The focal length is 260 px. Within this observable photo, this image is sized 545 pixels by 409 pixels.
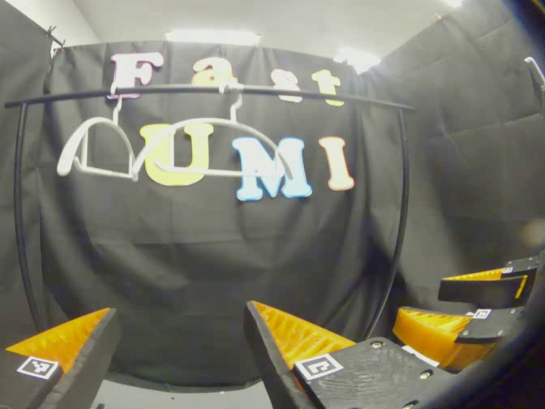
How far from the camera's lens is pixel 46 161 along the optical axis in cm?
82.7

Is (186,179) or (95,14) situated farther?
(95,14)

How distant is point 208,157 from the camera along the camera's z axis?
1.130m

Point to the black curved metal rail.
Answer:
(178, 88)

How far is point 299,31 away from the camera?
8.217 ft

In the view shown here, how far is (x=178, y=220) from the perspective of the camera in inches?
38.92

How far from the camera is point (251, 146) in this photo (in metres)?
1.175

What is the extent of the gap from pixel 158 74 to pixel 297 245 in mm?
1210

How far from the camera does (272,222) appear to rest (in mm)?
1122

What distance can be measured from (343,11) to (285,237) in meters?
2.708

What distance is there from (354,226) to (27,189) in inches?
60.92

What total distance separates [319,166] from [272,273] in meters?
0.604

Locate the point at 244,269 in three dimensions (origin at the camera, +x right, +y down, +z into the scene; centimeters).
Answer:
(-10.1, 30.4, 105.4)

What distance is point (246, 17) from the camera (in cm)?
227.2

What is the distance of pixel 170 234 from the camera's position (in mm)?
968

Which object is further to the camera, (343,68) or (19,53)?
(343,68)

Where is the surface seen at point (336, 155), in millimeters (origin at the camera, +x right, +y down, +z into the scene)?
(348, -269, 1306)
